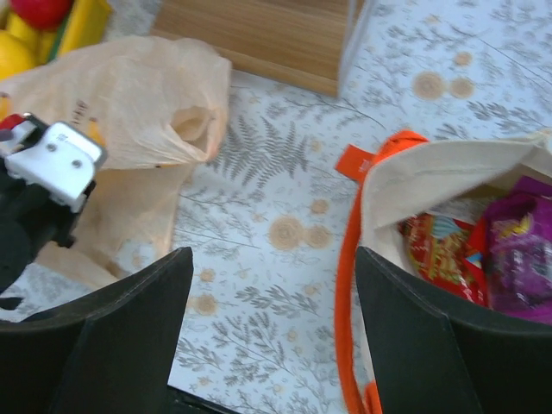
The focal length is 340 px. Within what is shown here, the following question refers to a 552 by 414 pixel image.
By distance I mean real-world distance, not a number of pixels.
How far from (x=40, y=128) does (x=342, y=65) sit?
1.134 ft

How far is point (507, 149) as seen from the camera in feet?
0.633

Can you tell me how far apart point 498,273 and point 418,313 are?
0.244 meters

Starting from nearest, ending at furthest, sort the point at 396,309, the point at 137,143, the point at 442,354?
the point at 442,354 < the point at 396,309 < the point at 137,143

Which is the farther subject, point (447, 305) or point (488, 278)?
point (488, 278)

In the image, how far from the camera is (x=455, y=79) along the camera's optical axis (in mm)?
429

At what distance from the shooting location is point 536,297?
25.1cm

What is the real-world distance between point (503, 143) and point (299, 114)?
295 mm

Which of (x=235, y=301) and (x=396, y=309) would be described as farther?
(x=235, y=301)

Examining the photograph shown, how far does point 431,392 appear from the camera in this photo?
0.252ft

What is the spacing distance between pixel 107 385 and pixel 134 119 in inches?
12.85

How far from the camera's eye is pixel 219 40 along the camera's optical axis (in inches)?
18.37

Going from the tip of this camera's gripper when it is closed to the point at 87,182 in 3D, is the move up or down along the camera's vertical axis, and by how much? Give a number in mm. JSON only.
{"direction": "up", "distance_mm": 42}

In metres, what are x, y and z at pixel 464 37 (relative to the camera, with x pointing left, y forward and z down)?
(-0.243, 0.433, -0.224)

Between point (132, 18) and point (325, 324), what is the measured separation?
51.9 centimetres

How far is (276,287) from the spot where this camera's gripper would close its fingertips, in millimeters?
296

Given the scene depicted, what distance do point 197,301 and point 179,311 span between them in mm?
335

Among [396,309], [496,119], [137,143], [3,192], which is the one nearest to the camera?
[396,309]

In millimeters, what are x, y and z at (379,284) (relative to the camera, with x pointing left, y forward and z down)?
(-35, 115, 25)

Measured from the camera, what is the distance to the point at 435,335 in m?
0.075

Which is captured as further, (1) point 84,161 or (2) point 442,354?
(1) point 84,161

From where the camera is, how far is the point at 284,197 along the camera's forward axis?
0.445m

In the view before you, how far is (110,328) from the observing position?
77mm

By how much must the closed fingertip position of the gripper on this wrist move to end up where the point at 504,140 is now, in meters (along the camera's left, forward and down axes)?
(-0.132, 0.042, -0.059)

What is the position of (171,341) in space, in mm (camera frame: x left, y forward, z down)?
(37, 119, 46)

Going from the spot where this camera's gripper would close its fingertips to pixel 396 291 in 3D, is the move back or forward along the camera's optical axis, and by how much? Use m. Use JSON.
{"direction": "back", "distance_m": 0.050}

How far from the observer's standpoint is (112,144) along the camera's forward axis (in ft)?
1.152
